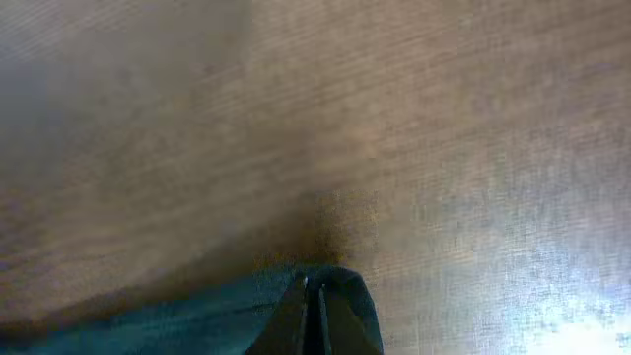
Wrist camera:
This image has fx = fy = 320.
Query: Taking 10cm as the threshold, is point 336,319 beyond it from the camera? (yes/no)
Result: No.
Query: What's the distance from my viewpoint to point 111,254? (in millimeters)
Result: 145
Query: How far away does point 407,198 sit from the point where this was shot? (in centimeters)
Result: 12
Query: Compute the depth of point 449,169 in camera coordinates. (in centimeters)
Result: 11
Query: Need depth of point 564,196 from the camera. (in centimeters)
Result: 10
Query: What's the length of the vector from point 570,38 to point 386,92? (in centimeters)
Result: 6
